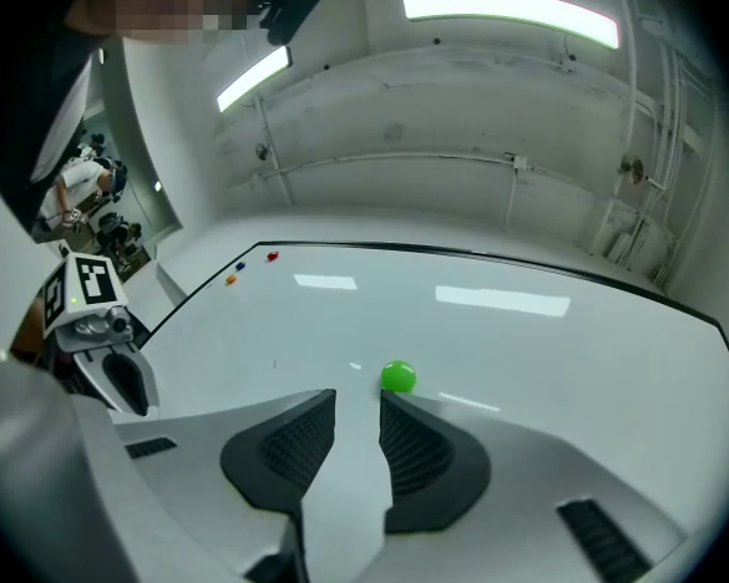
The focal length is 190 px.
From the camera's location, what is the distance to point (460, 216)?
142.4 centimetres

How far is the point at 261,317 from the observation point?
0.260 meters

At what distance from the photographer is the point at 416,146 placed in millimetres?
1389

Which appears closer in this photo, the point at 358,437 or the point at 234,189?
the point at 358,437

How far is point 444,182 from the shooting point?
52.24 inches

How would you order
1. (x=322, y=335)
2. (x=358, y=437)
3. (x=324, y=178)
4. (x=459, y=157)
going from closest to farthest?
1. (x=358, y=437)
2. (x=322, y=335)
3. (x=459, y=157)
4. (x=324, y=178)

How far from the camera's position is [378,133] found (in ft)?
4.710

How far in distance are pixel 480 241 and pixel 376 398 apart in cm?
131.6

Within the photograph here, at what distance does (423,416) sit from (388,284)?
0.199 metres

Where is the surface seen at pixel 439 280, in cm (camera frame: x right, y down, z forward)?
(10.0, -1.5, 24.2)

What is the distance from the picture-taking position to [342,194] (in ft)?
6.018

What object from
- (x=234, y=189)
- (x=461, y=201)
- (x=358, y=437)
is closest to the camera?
(x=358, y=437)

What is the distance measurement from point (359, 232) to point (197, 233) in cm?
278.6

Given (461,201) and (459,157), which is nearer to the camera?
(459,157)

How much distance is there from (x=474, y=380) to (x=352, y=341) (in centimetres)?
12.2

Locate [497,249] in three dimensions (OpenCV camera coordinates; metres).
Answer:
(0.841, -0.271, 1.041)

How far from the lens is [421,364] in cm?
15.7

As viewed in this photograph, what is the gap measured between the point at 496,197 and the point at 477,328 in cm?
153.3

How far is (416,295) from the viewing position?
0.753 feet

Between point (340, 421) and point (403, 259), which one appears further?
point (403, 259)

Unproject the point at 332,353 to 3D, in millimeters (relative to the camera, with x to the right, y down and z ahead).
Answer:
(-34, 64, 188)

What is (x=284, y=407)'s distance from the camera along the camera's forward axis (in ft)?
0.229

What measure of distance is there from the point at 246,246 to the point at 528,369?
1.946m
